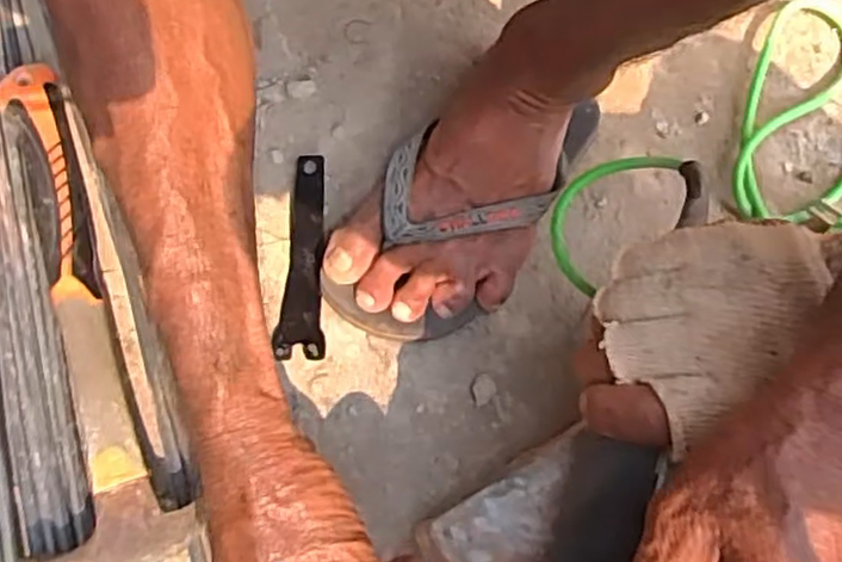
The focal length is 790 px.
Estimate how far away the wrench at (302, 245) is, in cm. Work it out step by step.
Edge pixels: (304, 155), (304, 358)
Physical size across the view ≈ 13.1 cm
Size in pixels = 358 - 155 = 203 px
Depth = focal length × physical size / size in pixels = 790 × 13.1 / 203 = 51.0 cm
